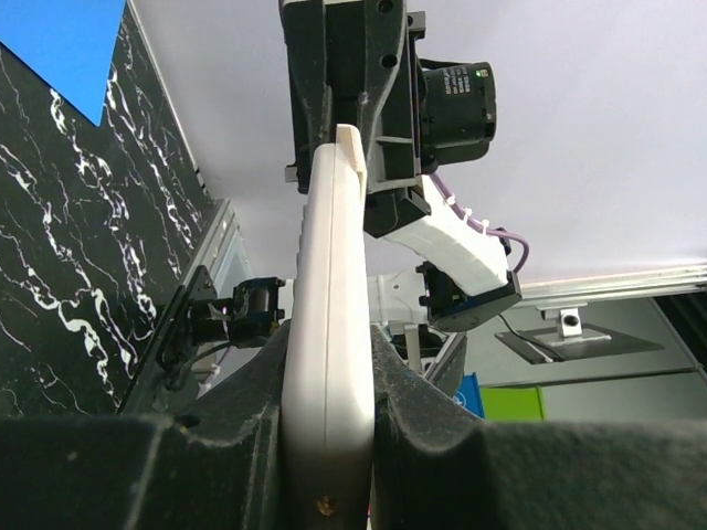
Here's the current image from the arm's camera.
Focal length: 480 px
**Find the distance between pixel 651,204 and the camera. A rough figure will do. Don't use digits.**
eighty-seven centimetres

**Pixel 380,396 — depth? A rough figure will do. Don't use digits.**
nine centimetres

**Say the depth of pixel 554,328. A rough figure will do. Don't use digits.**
one hundred four centimetres

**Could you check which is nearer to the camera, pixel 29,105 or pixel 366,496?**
pixel 366,496

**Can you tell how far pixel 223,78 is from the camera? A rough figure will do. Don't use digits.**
seventy-four centimetres

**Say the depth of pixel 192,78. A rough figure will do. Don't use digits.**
seventy-four centimetres

